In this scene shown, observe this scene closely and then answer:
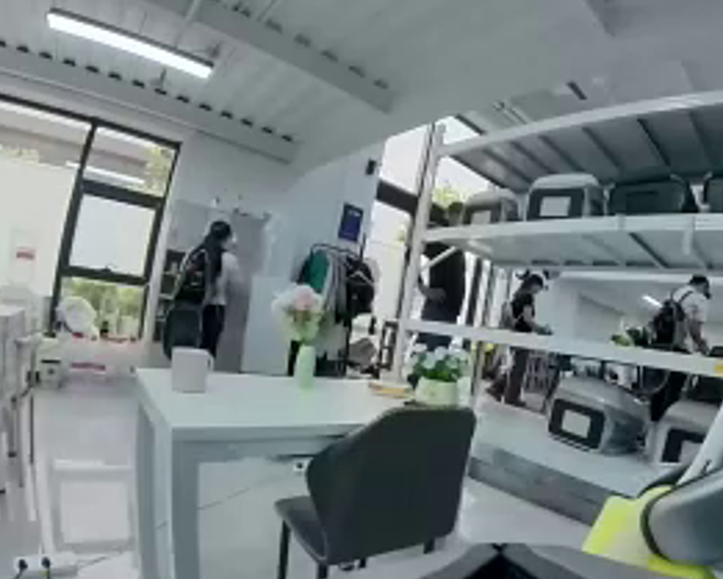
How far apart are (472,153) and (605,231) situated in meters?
0.92

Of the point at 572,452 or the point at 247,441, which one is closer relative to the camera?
the point at 247,441

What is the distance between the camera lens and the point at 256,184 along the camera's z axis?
4.90 m

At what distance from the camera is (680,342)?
2770 millimetres

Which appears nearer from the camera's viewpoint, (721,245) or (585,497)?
(721,245)

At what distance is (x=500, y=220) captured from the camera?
5.765ft

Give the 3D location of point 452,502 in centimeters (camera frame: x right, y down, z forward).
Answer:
(21.4, 55.8, 98.7)

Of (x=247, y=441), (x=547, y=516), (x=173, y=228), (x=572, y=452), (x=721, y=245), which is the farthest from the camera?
(x=173, y=228)

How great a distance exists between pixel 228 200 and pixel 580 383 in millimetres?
4081

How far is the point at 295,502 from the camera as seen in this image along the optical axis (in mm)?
1170

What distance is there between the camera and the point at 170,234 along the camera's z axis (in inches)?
162.41

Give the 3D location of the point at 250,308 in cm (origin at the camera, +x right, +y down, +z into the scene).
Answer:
(-115.5, 18.9, 452.7)

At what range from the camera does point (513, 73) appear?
8.066 ft

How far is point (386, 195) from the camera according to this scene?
6.10m

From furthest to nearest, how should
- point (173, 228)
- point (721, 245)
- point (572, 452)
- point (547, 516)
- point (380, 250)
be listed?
point (380, 250) > point (173, 228) > point (547, 516) > point (572, 452) > point (721, 245)

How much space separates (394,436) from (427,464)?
13.9cm

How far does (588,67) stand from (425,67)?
4.201 ft

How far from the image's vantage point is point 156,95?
424.2cm

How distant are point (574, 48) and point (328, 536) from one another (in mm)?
2617

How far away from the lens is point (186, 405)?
860mm

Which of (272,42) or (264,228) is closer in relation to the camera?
(272,42)

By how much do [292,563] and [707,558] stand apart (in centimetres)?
172.1

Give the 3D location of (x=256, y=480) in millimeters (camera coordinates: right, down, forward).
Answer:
(-651, 1070, 2338)
